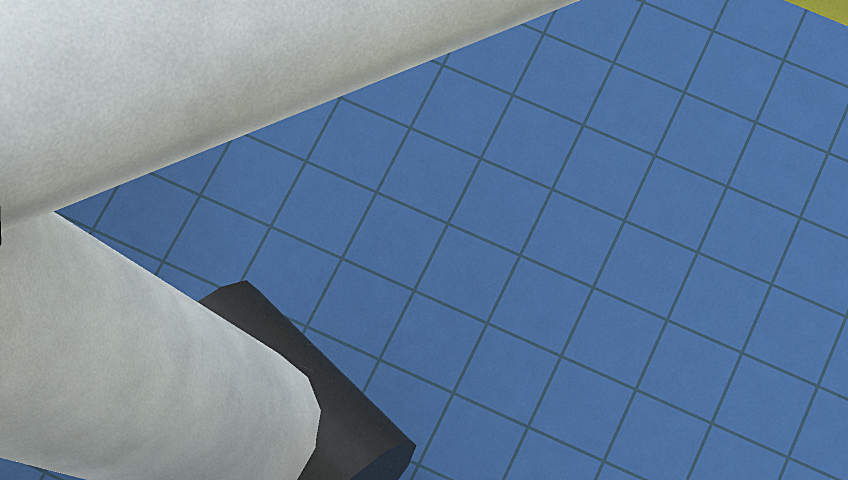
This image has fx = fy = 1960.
How far into the scene is the spot at [262, 468], counting from the camera? Measure in millimetres. Just the number. Answer: 586
Camera-to-spot at [455, 39] range? Measure in millimetres. Just the number. Answer: 377
So how far away from us is the spot at [473, 182] in this picture? Measure in millimetres. Just the number. Answer: 869
